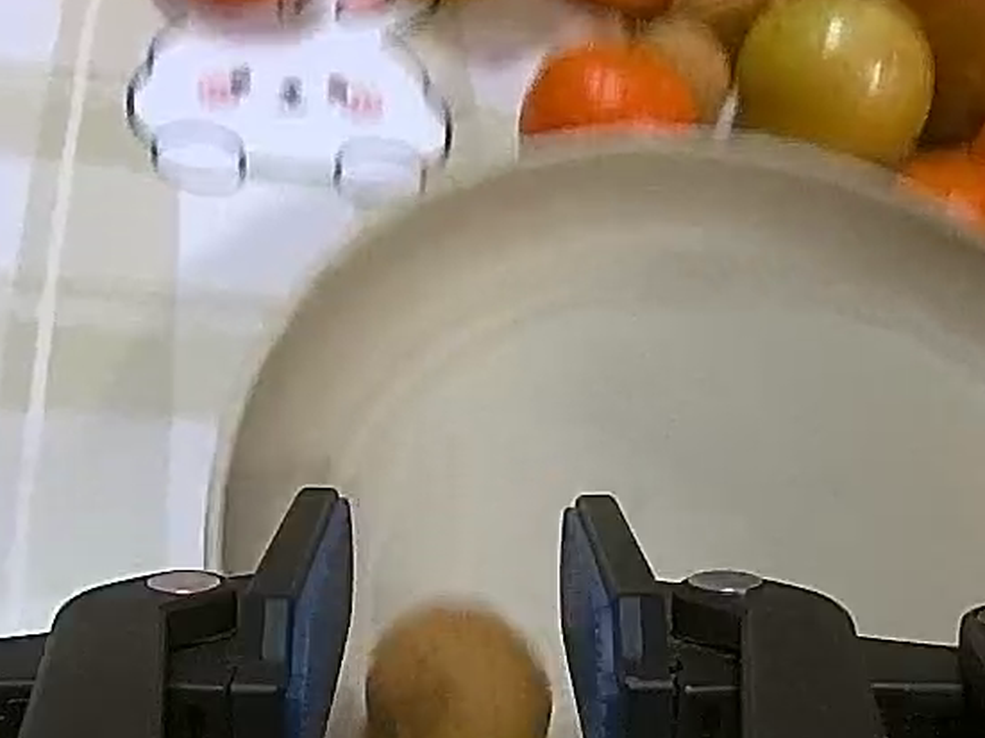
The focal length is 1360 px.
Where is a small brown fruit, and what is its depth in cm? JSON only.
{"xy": [458, 703], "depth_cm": 17.4}
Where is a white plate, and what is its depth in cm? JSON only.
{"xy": [835, 388], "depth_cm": 25.5}
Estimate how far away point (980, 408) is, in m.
0.258
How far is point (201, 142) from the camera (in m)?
0.277
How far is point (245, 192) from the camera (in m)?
0.270
